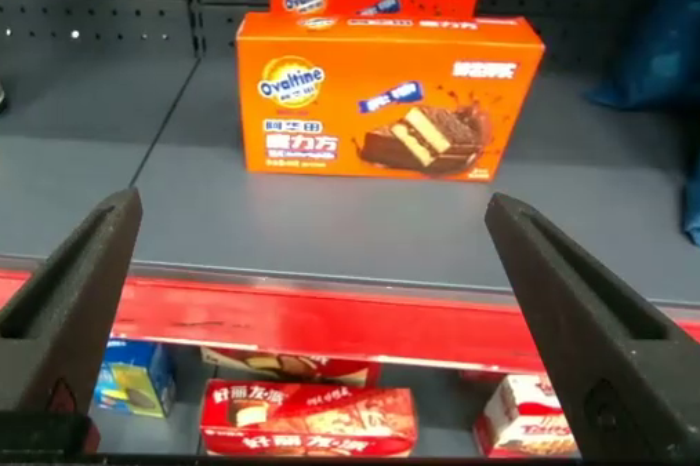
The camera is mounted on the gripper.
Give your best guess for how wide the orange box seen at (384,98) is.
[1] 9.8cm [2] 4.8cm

[1]

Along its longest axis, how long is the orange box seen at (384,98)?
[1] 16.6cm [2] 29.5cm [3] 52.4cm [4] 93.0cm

[1]

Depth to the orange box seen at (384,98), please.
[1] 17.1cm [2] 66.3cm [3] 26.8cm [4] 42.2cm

[3]

